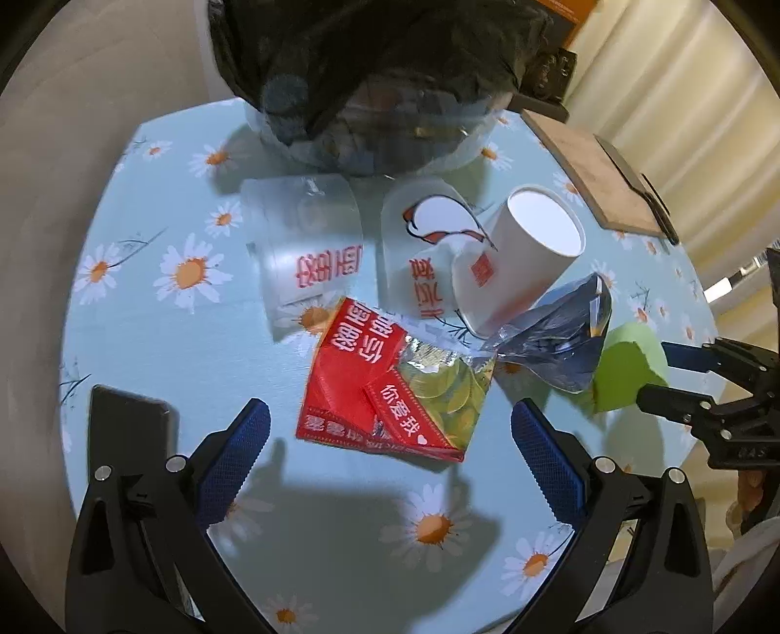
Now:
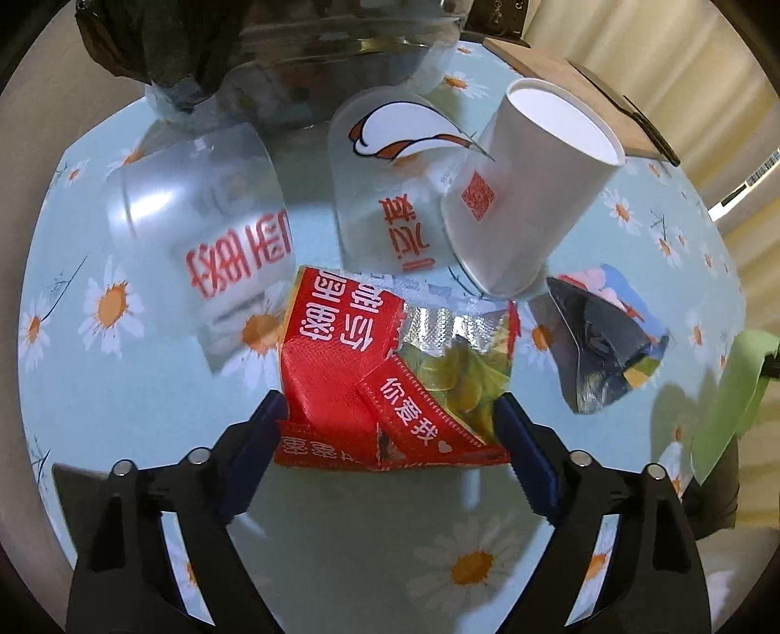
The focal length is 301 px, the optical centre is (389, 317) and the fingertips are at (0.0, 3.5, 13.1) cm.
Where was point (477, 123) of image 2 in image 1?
[495, 195]
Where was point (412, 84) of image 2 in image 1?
[451, 156]
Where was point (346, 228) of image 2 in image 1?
[386, 272]
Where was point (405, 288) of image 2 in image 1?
[408, 324]
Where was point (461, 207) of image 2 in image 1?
[469, 275]
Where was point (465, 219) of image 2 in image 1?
[470, 284]
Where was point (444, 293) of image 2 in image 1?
[436, 333]
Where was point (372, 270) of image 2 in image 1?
[394, 308]
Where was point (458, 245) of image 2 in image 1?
[461, 302]
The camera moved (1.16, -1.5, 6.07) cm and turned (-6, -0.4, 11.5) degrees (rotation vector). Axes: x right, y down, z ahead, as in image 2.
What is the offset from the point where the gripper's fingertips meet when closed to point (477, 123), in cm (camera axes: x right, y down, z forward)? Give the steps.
Match in image 1: (495, 195)
Lens distortion: too large to triangulate
Estimated depth ≈ 20.2 cm
Right of the camera ≈ 7.2 cm
Down from the camera ≈ -15.9 cm
Offset = (right, down, depth) − fingertips = (7.2, -15.9, 20.2) − (0.0, 3.5, 13.1) = (7.2, -19.4, 7.1) cm
Would the fingertips close on that exact spot? no
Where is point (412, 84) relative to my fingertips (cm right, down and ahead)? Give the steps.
Match in image 1: (451, 156)
Lens distortion: too large to triangulate
Estimated depth ≈ 14.6 cm
Right of the camera ≈ 1.5 cm
Down from the camera ≈ -14.6 cm
Offset = (right, down, depth) − fingertips = (1.5, -14.6, 14.6) − (0.0, 3.5, 13.1) = (1.5, -18.1, 1.5) cm
Would the fingertips close on that exact spot? no
